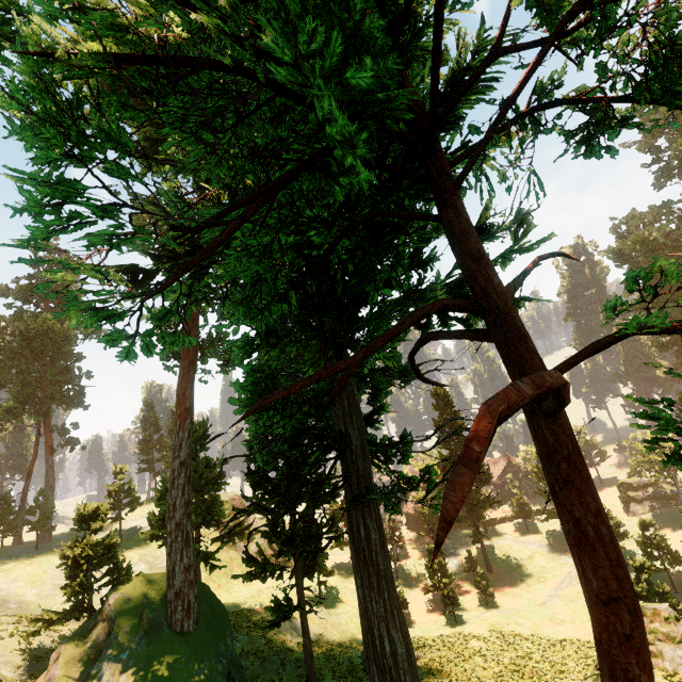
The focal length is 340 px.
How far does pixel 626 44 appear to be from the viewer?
4301 mm

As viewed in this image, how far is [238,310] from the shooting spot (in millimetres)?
4184

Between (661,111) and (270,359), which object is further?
(661,111)

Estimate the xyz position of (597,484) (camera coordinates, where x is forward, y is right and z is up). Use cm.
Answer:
(6662, 5007, -2800)

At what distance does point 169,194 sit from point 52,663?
978 inches

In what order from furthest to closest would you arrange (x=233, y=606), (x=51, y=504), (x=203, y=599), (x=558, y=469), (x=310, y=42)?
1. (x=51, y=504)
2. (x=233, y=606)
3. (x=203, y=599)
4. (x=558, y=469)
5. (x=310, y=42)

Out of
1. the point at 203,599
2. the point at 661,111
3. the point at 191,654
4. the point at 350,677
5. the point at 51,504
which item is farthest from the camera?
the point at 661,111

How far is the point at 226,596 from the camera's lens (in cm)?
3762

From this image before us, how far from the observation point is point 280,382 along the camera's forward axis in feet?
16.4

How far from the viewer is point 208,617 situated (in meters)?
20.4

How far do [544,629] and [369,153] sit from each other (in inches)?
1602

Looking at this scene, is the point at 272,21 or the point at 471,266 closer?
the point at 272,21

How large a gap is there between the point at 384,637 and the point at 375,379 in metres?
9.76

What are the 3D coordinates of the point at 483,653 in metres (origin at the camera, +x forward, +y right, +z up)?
(25.12, 10.48, -23.04)

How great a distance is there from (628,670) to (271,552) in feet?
175

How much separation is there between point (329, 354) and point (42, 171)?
34.4ft

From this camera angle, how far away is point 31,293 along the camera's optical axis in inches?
1925

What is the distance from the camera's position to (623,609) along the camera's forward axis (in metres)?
3.29

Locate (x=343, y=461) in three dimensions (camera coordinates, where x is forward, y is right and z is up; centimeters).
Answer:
(1350, 11, -479)

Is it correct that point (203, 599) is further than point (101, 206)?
Yes

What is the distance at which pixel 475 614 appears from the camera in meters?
34.4

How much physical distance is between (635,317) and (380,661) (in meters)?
13.6

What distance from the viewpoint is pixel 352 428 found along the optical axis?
13648 millimetres
